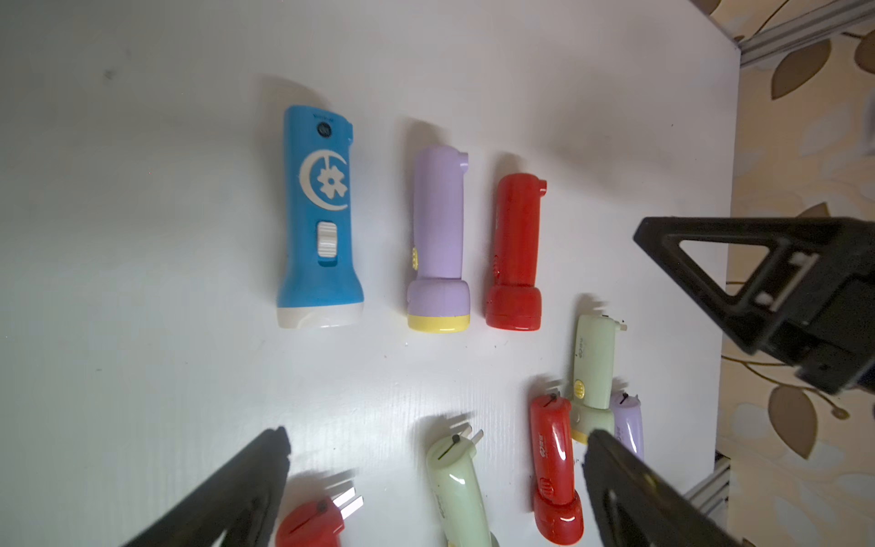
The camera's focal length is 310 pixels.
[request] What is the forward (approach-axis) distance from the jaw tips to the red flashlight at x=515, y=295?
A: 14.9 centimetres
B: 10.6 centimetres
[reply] A
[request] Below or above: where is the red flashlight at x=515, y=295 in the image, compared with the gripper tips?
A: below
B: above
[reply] B
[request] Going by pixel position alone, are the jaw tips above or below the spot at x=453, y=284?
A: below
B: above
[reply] A
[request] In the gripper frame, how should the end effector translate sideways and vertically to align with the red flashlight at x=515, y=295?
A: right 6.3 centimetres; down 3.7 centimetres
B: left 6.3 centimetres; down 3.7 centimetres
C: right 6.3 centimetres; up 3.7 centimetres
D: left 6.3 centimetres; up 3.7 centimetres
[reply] A
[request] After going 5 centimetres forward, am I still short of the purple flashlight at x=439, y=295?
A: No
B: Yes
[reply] B
